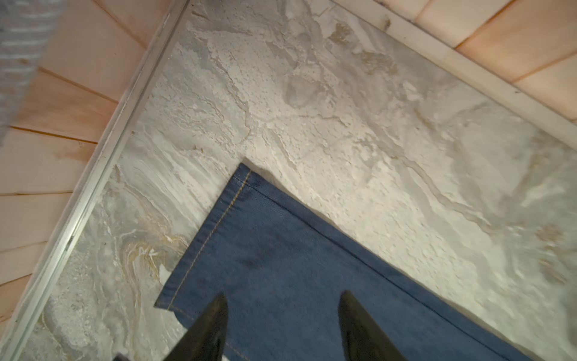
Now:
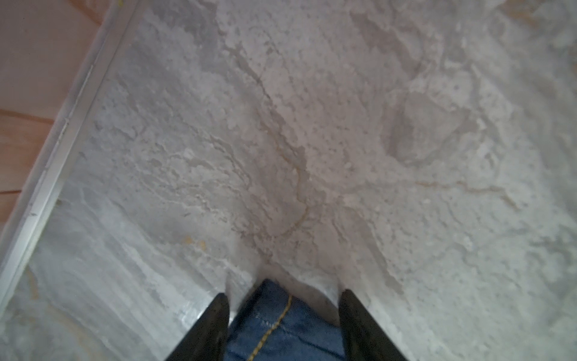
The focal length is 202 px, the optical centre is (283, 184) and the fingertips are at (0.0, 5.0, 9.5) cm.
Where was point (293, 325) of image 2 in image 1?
[252, 183]
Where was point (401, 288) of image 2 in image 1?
[295, 167]
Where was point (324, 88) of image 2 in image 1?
[255, 74]
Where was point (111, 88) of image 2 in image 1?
[159, 77]
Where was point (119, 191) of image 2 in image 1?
[162, 125]
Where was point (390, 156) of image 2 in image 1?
[286, 104]
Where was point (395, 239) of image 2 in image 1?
[291, 143]
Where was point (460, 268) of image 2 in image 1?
[322, 155]
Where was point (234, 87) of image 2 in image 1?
[215, 75]
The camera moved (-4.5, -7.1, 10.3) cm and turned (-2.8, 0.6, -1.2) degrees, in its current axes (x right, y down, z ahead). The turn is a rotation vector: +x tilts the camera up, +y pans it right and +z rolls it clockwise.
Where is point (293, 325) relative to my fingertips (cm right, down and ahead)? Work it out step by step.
Match in image 1: (252, 183)
Lens distortion: small
Without the rotation = (252, 183) rotated by (2.8, -0.6, 1.2) degrees = (250, 172)
Disparity in y = 172 - 325 = -153 px
Pixels from centre = 172 - 184 = -12 px
Depth = (focal length × move down - pixels from centre × move ahead) / disparity = (202 × (-7.1) - (-12) × 10.3) / (-153) = (-1434.2 - (-123.6)) / (-153) = -1310.6 / (-153) = 8.6 cm
Right of the camera ≈ 0.4 cm
Down from the camera ≈ 5.6 cm
From the fingertips = (right, down, depth) - fingertips = (0.4, 5.6, 8.6) - (0.0, 5.0, 9.5) = (0.4, 0.6, -0.9) cm
Is that point where the fingertips would close? yes
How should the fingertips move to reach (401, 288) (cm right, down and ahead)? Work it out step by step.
Match in image 1: (295, 167)
Lens distortion: small
Without the rotation = (295, 167) rotated by (2.8, -0.6, 1.2) degrees = (293, 157)
Disparity in y = 157 - 288 = -131 px
Pixels from centre = 157 - 184 = -27 px
Depth = (focal length × move down - pixels from centre × move ahead) / disparity = (202 × (-7.1) - (-27) × 10.3) / (-131) = (-1434.2 - (-278.1)) / (-131) = -1156.1 / (-131) = 8.8 cm
Right of the camera ≈ 5.1 cm
Down from the camera ≈ 4.2 cm
From the fingertips = (right, down, depth) - fingertips = (5.1, 4.2, 8.8) - (0.0, 5.0, 9.5) = (5.1, -0.8, -0.7) cm
Is that point where the fingertips would close? no
